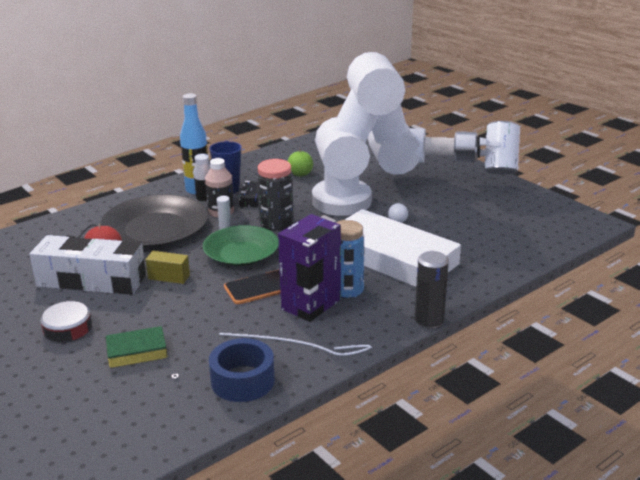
Input: Find the depth of the phone at (254, 287). Use a full sentence.
Output: Seen from the camera, the phone at (254, 287) lies at a depth of 5.1 feet.
Input: Tell me the distance from the viewpoint to point (401, 257). Use a full sentence.
Output: The estimated depth of point (401, 257) from the camera is 5.2 feet.
Input: Check whether the distance from the camera to the sponge at (136, 346) is below 3 feet.
Output: No.
